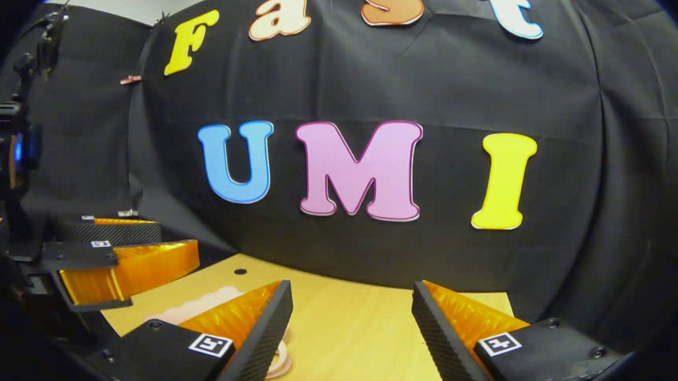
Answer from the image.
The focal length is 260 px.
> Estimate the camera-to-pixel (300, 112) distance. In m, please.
about 0.739 m
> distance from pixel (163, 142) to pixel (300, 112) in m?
about 0.725 m
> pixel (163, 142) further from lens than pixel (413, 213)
yep
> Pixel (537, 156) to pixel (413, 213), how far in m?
about 0.420 m
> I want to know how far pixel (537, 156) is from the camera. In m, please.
about 0.548 m
